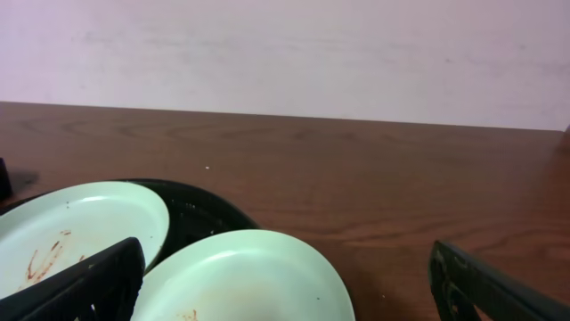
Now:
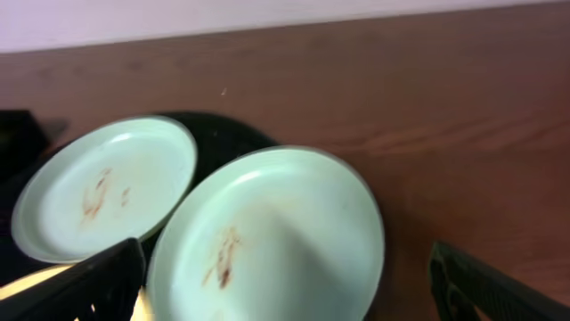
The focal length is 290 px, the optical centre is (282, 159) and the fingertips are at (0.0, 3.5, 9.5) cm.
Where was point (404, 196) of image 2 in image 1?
[378, 293]
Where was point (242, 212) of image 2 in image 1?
[206, 295]
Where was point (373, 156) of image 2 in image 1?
[347, 246]
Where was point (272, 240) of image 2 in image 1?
out of view
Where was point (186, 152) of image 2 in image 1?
[159, 221]
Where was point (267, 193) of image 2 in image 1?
[236, 275]
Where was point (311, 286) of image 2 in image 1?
out of view
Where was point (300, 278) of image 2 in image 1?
out of view
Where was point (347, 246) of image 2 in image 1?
out of view
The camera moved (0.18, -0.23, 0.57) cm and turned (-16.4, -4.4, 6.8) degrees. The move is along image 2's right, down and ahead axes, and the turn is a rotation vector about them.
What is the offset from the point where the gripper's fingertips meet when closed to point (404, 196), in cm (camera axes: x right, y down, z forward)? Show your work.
Match in image 1: (378, 293)
Lens distortion: small
With the camera's turn undone = (378, 293) rotated by (16.4, 4.4, -6.8) degrees = (405, 192)
Parallax in y = 192 - 196 = -4 px, too small to triangulate
Depth by eye ≈ 27.2 cm
Right of the camera = (x - centre x) · depth / focal length = (404 - 282) · 27.2 / 290 = 11.4 cm
Down from the camera = (y - centre y) · depth / focal length = (196 - 159) · 27.2 / 290 = 3.5 cm
Offset = (right, down, depth) - fingertips = (11.4, 3.5, 27.2) - (0.0, 3.5, 9.5) = (11.4, 0.0, 17.7) cm
Would closing now pinch that exact spot? no
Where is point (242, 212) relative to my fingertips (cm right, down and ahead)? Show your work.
Match in image 1: (206, 295)
Lens distortion: small
With the camera's turn undone = (206, 295) rotated by (16.4, 4.4, -6.8) degrees = (245, 208)
Parallax in y = 208 - 212 = -4 px, too small to triangulate
Depth by eye ≈ 26.3 cm
Right of the camera = (x - centre x) · depth / focal length = (242 - 282) · 26.3 / 290 = -3.6 cm
Down from the camera = (y - centre y) · depth / focal length = (212 - 159) · 26.3 / 290 = 4.8 cm
Offset = (right, down, depth) - fingertips = (-3.6, 4.8, 26.3) - (0.0, 3.5, 9.5) = (-3.6, 1.3, 16.8) cm
Would closing now pinch that exact spot? no
